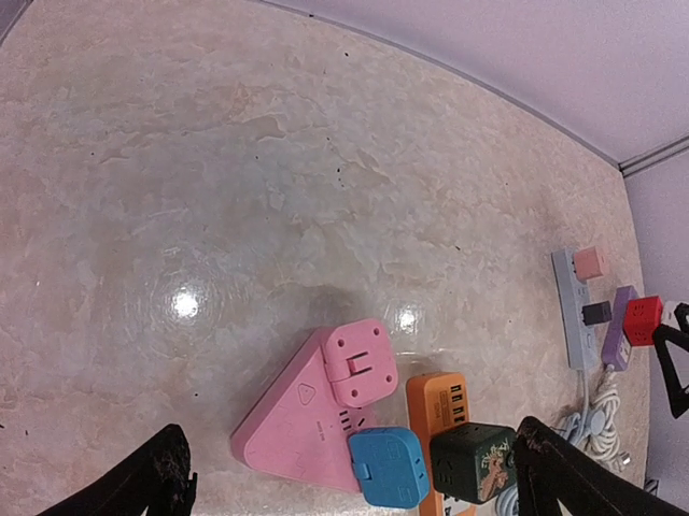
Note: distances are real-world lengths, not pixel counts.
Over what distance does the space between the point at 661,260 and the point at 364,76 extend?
2.453ft

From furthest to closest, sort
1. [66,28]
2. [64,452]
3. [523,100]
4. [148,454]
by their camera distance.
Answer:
[523,100] → [66,28] → [64,452] → [148,454]

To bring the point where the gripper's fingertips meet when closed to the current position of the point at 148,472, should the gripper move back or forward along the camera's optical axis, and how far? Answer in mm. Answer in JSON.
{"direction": "back", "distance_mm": 23}

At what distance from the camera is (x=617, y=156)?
0.701 meters

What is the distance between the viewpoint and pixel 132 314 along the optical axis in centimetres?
26.6

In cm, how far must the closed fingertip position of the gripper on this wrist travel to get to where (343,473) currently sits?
20.6

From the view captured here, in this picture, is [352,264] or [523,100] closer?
[352,264]

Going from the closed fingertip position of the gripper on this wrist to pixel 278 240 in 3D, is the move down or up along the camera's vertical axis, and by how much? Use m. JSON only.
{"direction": "up", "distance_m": 0.067}

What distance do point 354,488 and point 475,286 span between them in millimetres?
253

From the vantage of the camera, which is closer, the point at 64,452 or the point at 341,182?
the point at 64,452

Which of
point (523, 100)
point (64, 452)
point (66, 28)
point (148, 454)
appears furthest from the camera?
point (523, 100)

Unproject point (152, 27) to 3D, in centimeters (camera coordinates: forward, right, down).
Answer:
(32.6, -21.1, -25.3)

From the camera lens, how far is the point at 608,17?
1.213 feet

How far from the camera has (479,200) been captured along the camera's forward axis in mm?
449

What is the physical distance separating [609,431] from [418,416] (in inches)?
13.64

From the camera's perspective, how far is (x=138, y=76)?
30.8 centimetres

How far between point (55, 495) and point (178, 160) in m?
0.308

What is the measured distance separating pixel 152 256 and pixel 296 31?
0.312m

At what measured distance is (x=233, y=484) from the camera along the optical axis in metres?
0.262

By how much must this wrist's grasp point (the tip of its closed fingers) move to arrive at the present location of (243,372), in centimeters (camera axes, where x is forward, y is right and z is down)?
(19.7, -8.3, 4.1)

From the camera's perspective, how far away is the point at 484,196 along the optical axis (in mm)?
456

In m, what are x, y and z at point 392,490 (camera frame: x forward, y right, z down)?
(0.244, 0.035, 0.172)

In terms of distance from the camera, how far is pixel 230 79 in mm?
350

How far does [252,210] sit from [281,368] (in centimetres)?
13.9

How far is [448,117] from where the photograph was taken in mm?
466

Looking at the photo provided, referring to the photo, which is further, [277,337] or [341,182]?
[341,182]

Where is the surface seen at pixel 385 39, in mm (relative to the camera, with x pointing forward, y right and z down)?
(476, 57, -311)
